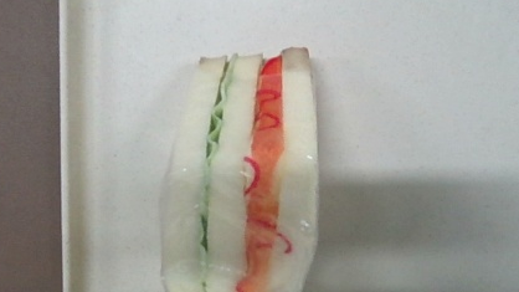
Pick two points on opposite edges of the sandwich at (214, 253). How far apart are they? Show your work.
Actual span ≈ 4.4 cm
Opposite edges: (161, 253), (314, 253)
Span in pixels = 314 − 161 = 153 px
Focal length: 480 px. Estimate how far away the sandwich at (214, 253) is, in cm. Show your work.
Distance from the camera = focal length × actual span / span in pixels = 480 × 4.4 / 153 = 13.8 cm
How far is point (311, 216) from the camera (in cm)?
13.8
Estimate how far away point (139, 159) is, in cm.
21.7
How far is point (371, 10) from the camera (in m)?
0.206
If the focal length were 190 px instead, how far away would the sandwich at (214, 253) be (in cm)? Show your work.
Distance from the camera = focal length × actual span / span in pixels = 190 × 4.4 / 153 = 5.5 cm
